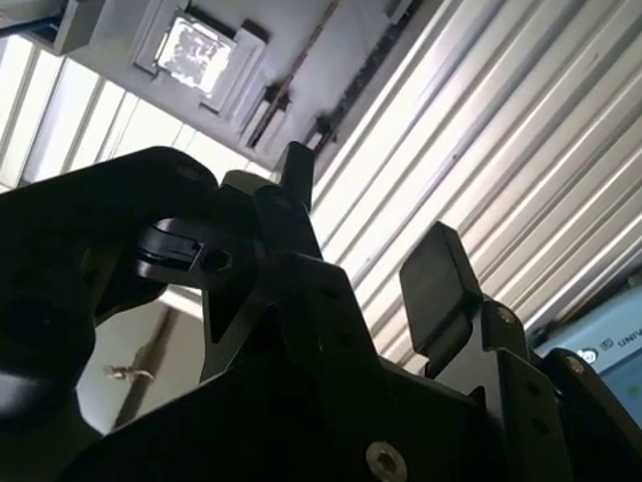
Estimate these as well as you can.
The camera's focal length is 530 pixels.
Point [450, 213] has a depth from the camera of 0.368 meters.
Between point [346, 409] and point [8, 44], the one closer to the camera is point [346, 409].
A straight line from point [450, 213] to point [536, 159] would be 0.068 meters long.
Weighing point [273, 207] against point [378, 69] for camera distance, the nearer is point [273, 207].
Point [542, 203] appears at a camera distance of 0.360 meters.
